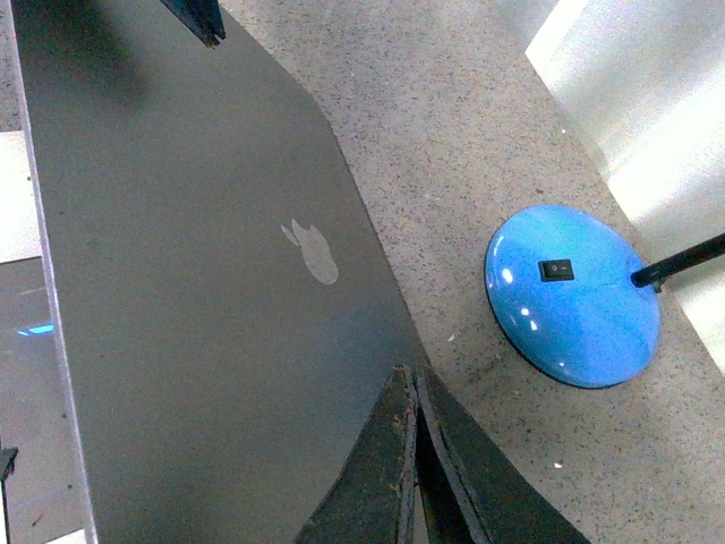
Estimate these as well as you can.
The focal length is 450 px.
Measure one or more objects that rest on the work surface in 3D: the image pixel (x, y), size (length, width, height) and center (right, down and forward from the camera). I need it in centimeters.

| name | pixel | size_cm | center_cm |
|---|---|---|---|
| blue round lid | [560, 287] | [13.3, 11.9, 3.1] | [14.7, 1.4, 31.5] |

